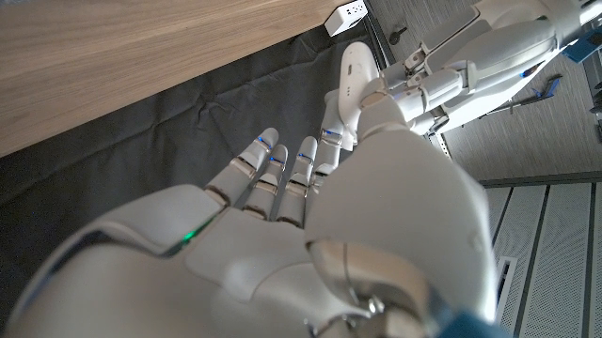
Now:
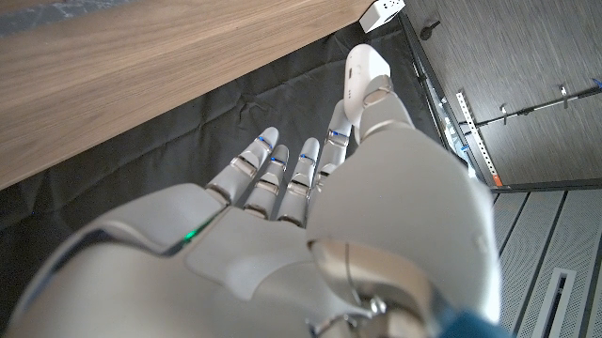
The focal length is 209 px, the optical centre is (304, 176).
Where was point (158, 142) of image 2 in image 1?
[104, 143]
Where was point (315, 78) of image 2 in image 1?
[280, 79]
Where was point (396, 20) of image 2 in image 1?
[362, 25]
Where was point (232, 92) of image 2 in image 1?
[190, 91]
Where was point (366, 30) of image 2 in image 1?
[331, 34]
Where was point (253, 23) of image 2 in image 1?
[205, 23]
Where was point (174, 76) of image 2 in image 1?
[117, 75]
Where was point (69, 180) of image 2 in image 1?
out of view
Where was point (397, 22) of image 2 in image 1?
[363, 27]
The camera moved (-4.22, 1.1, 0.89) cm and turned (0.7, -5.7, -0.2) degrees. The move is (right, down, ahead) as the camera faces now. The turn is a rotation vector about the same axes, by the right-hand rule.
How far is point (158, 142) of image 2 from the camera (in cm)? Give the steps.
In image 1: (104, 143)
Lens distortion: small
Corrected for the turn = (104, 143) rotated by (-0.7, 5.7, 0.2) degrees = (141, 148)
Disparity in x = 141 - 158 = -17 px
Pixels from centre = 141 - 304 = -163 px
Depth = (focal length * move right - pixels from centre * move ahead) / disparity = (209 * (-4.22) - (-163) * 0.89) / (-17) = (-881.98 - (-145.07)) / (-17) = -736.91 / (-17) = 43.3 cm
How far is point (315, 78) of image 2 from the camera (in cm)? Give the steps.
In image 1: (280, 79)
Lens distortion: small, but non-square pixels can throw off triangulation
Depth by eye ~ 62.6 cm
